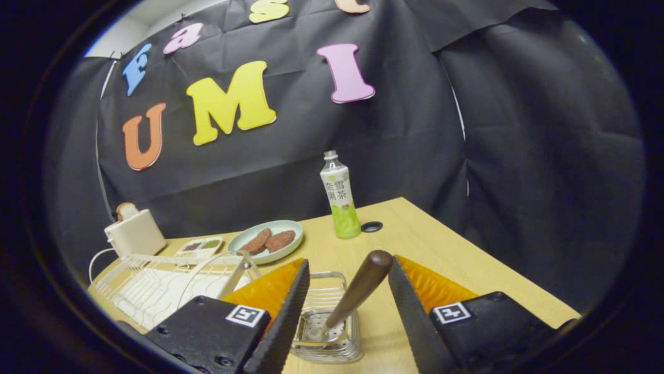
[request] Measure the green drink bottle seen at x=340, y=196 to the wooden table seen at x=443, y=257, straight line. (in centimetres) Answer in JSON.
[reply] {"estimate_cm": 23.6}
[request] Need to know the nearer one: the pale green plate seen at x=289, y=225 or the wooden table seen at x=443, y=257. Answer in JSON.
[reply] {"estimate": "wooden table"}
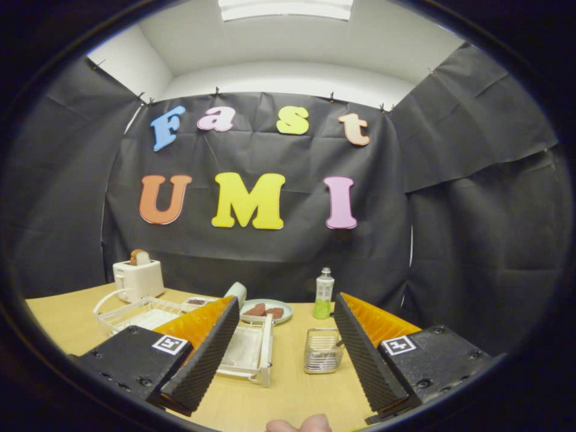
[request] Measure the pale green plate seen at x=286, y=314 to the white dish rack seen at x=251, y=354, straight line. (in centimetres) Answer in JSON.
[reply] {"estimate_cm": 27.8}
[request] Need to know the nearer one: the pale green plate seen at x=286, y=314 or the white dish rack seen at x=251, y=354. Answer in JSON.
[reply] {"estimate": "white dish rack"}
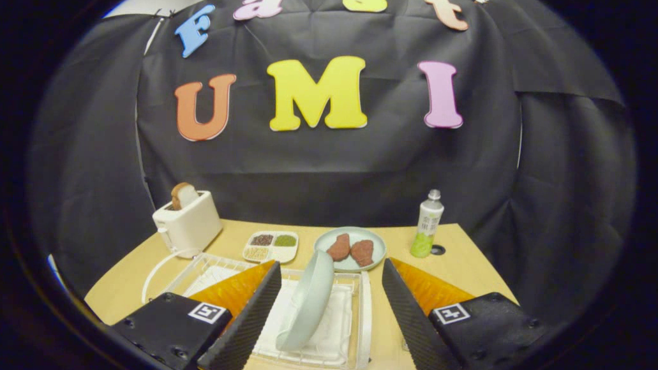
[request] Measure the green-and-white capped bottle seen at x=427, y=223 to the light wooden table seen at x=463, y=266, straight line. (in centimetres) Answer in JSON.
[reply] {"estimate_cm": 19.0}
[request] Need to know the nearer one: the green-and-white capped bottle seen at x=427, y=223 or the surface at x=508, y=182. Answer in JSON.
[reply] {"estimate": "green-and-white capped bottle seen at x=427, y=223"}
